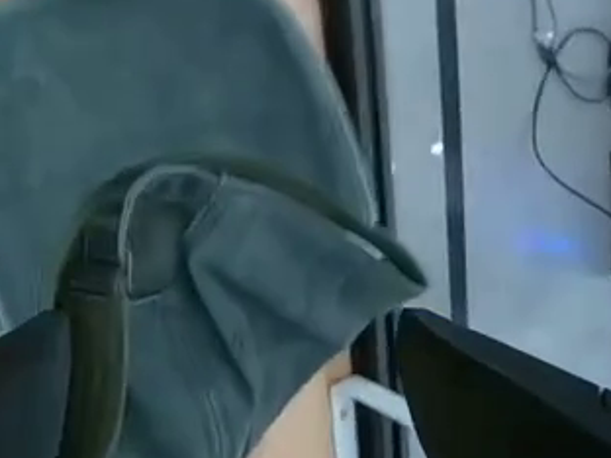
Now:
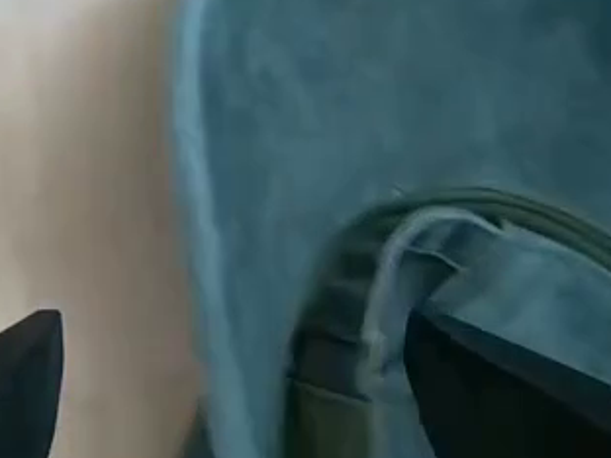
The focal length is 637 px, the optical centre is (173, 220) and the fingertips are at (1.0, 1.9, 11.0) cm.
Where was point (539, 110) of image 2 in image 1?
[234, 99]
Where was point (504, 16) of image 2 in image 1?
[203, 36]
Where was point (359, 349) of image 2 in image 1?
[117, 264]
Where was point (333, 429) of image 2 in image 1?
[101, 322]
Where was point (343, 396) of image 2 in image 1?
[101, 298]
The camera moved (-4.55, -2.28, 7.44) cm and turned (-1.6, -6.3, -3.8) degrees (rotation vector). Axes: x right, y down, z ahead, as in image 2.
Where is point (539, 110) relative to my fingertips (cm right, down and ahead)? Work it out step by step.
In image 1: (234, 99)
Lens distortion: small
Without the rotation = (234, 99) rotated by (1.6, 6.3, 3.8) degrees = (315, 85)
Parallax in x = 315 - 539 = -224 px
Pixels from centre = 315 - 173 = 142 px
Depth = (focal length × move right - pixels from centre × move ahead) / parallax = (637 × (-4.55) - 142 × 7.44) / (-224) = (-2898.35 - 1056.48) / (-224) = -3954.83 / (-224) = 17.7 cm
Right of the camera = (x - centre x) × depth / focal length = (539 - 173) × 17.7 / 637 = 10.2 cm
Down from the camera = (y - centre y) × depth / focal length = (110 - 220) × 17.7 / 637 = -3.1 cm
From the fingertips = (right, down, depth) - fingertips = (10.2, -3.1, 17.7) - (1.0, 1.9, 11.0) = (9.2, -5.0, 6.7) cm
Would closing now pinch that exact spot? no
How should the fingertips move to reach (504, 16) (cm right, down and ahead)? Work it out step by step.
In image 1: (203, 36)
Lens distortion: small
Without the rotation = (203, 36) rotated by (1.6, 6.3, 3.8) degrees = (287, 19)
Parallax in x = 287 - 504 = -217 px
Pixels from centre = 287 - 173 = 114 px
Depth = (focal length × move right - pixels from centre × move ahead) / parallax = (637 × (-4.55) - 114 × 7.44) / (-217) = (-2898.35 - 848.16) / (-217) = -3746.51 / (-217) = 17.3 cm
Right of the camera = (x - centre x) × depth / focal length = (504 - 173) × 17.3 / 637 = 9.0 cm
Down from the camera = (y - centre y) × depth / focal length = (16 - 220) × 17.3 / 637 = -5.5 cm
From the fingertips = (right, down, depth) - fingertips = (9.0, -5.5, 17.3) - (1.0, 1.9, 11.0) = (8.0, -7.4, 6.3) cm
Would closing now pinch that exact spot? no
